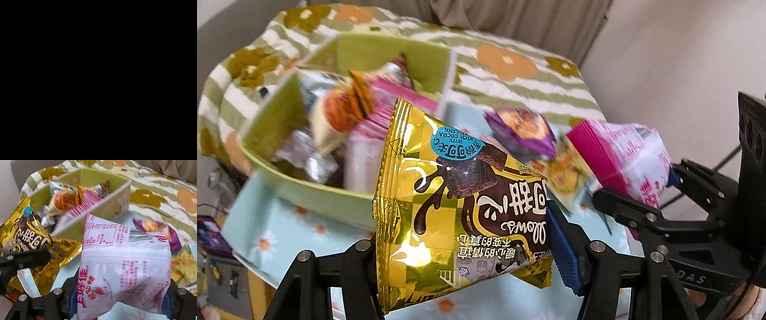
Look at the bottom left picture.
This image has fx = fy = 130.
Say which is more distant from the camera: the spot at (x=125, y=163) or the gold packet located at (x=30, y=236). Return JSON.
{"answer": "spot at (x=125, y=163)"}

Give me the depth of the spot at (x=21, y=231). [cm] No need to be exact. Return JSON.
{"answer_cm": 13}

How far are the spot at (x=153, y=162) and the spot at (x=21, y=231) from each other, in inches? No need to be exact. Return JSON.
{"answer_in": 58}

